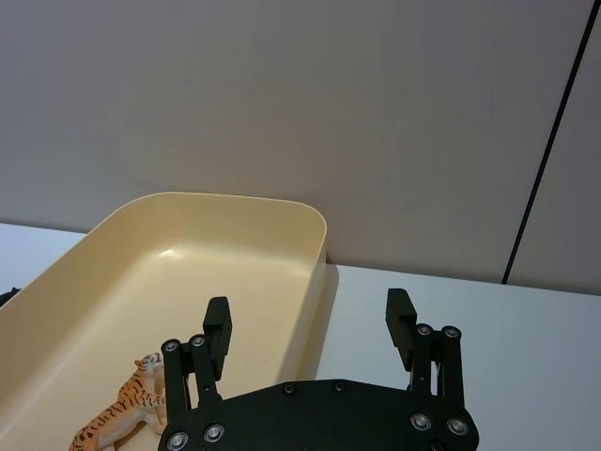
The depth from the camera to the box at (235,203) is 16.4 in.
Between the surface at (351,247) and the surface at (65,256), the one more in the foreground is the surface at (65,256).
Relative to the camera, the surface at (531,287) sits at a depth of 14.8 in.
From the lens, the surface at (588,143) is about 11.5 in away.
